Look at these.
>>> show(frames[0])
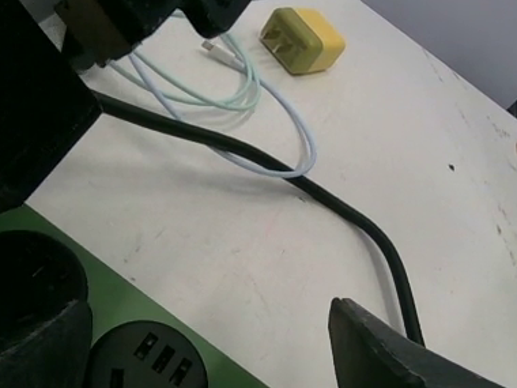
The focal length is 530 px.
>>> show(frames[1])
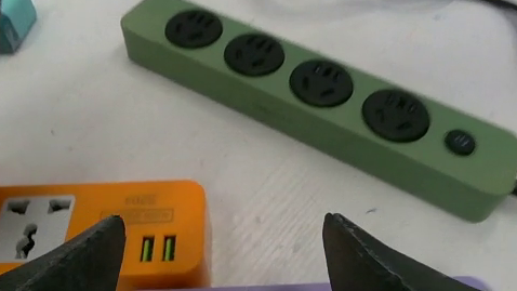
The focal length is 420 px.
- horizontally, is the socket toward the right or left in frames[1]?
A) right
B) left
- B) left
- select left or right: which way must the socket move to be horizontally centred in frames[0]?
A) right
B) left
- A) right
